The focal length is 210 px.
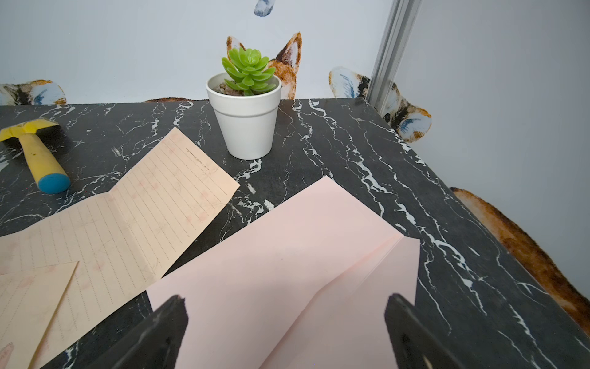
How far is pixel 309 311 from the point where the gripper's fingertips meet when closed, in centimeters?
7.8

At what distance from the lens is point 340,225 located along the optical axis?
0.218 m

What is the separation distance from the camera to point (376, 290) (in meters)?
0.172

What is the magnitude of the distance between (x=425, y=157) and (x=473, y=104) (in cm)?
10.3

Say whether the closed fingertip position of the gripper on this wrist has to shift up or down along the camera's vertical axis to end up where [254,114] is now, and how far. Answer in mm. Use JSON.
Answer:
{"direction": "up", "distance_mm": 130}

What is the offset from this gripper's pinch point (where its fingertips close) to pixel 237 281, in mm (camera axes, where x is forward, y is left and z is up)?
(79, 42, -23)

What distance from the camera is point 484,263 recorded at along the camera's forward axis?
19.9cm

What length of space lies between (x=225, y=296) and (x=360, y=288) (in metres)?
0.112

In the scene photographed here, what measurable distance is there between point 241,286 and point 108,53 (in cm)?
46.1

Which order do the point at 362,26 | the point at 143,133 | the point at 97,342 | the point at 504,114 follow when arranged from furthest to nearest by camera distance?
the point at 362,26
the point at 143,133
the point at 504,114
the point at 97,342

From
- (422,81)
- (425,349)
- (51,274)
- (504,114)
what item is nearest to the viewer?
(425,349)

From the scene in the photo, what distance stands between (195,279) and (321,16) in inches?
17.65

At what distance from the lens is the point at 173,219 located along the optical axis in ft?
0.649

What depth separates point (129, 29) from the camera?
358 millimetres

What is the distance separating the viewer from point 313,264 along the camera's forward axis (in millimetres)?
187

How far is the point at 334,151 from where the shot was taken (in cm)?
31.4

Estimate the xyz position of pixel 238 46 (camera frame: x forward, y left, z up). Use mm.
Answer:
(398, 92, 252)

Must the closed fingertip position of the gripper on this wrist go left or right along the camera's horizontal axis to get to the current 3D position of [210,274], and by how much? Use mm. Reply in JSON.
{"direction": "left", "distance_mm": 66}

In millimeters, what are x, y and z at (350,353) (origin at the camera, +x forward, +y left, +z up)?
(140, -44, -105)

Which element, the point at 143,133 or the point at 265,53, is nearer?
the point at 143,133

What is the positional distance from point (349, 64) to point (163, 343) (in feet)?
1.682

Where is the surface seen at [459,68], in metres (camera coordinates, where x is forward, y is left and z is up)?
(0.305, -0.256, 0.163)

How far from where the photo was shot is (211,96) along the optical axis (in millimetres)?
235

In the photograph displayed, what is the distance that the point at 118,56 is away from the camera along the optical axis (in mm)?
377

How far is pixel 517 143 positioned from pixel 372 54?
30.5 centimetres

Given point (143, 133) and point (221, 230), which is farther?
point (143, 133)

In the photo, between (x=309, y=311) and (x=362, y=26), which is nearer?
(x=309, y=311)
